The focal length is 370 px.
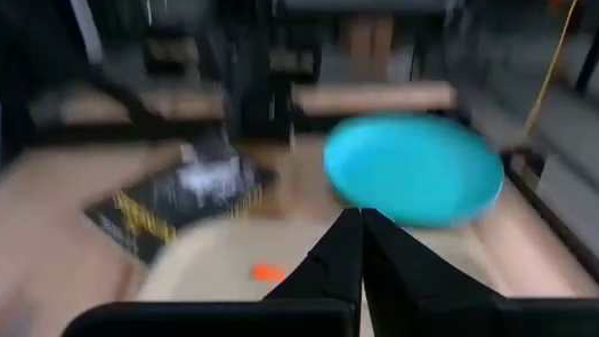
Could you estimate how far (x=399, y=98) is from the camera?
69.9cm

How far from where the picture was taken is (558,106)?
7.692 feet

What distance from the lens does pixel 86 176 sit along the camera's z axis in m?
0.539

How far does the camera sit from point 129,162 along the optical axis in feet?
1.856

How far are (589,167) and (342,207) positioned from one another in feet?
6.414

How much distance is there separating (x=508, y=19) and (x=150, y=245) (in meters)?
3.467

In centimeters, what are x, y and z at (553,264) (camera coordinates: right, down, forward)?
(28.4, 10.7, 39.1)

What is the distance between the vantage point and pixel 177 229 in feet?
1.420

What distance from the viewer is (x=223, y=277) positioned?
0.392m

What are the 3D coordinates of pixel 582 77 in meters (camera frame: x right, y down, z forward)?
(2.048, -0.660, 2.483)

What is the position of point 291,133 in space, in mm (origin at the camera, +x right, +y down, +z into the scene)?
(-12, -58, 603)

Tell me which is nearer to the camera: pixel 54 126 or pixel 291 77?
pixel 291 77

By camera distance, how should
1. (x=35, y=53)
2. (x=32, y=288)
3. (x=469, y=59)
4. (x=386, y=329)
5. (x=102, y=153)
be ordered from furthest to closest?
(x=469, y=59)
(x=102, y=153)
(x=35, y=53)
(x=32, y=288)
(x=386, y=329)

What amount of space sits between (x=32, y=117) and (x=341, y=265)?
0.662m

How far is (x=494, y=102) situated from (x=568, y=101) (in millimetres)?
549

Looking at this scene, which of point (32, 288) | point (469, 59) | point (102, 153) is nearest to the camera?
point (32, 288)

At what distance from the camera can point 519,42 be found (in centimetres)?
306.6

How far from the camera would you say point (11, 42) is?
514mm

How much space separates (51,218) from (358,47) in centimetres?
276.0

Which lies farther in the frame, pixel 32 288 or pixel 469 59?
pixel 469 59

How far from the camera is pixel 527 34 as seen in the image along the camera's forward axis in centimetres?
302.3

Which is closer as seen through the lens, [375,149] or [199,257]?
[199,257]

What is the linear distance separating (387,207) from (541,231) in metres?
0.191
